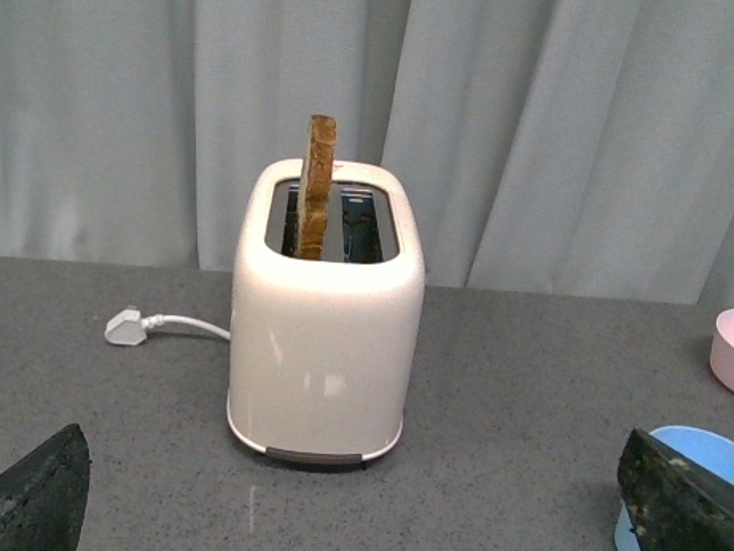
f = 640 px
The camera sees the blue cup at a depth of 40.0 centimeters.
Pointing the TCP at the blue cup means moving it in the image down.
Relative to the gripper, the blue cup is on the right.
